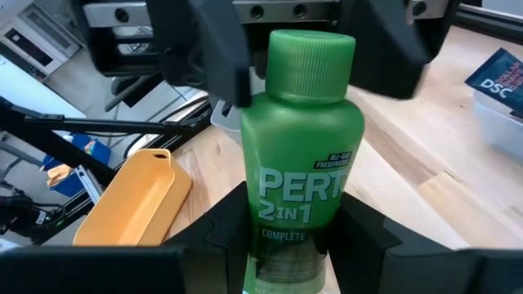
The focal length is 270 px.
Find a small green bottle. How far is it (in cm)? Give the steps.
Location: (302, 163)
Opposite edges: (244, 161), (353, 161)
Size in pixels = 353 - 244 = 109 px
Real size ~ 3.1 cm
Depth = focal length * real size / size in pixels = 270 * 3.1 / 109 = 7.7 cm
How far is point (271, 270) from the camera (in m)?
0.086
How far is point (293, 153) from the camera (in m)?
0.069
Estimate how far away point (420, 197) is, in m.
0.292
